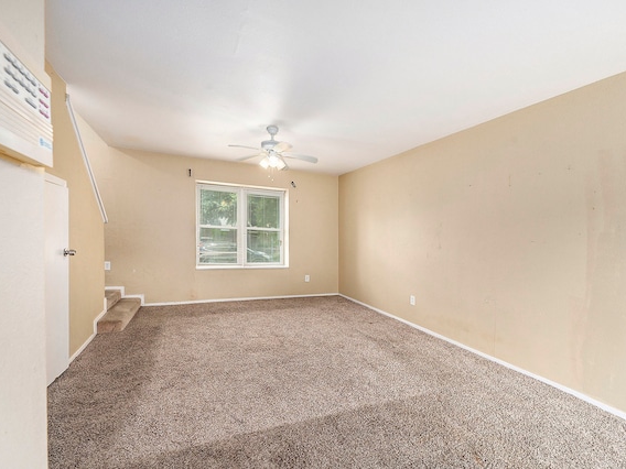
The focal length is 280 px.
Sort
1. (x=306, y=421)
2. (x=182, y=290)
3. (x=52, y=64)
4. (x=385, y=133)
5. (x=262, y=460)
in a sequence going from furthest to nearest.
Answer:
(x=182, y=290) > (x=385, y=133) > (x=52, y=64) > (x=306, y=421) > (x=262, y=460)

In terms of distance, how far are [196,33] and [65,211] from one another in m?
1.84

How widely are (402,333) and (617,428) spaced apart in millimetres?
1897

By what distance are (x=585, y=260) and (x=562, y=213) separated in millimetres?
400

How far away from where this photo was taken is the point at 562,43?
66.6 inches

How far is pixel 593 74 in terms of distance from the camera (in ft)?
6.44

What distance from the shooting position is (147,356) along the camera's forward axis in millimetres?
2688

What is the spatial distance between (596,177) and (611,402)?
163cm

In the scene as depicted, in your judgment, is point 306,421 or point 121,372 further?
point 121,372

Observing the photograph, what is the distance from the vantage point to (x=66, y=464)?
1448 mm

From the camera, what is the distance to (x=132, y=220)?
14.1 feet

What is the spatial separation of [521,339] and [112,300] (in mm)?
4767

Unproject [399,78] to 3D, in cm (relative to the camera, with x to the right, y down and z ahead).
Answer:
(67, -120, 214)

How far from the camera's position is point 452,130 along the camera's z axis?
3.11m

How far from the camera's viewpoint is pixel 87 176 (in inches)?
116

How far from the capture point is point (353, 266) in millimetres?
5105

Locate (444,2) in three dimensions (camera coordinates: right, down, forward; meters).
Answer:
(0.69, -1.22, 1.45)

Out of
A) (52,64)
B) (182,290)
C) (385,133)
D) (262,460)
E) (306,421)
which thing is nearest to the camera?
(262,460)

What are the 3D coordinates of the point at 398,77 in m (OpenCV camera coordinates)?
(0.65, -1.20, 2.13)

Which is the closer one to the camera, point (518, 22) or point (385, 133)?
point (518, 22)

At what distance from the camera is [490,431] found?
1722mm

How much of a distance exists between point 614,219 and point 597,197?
19cm
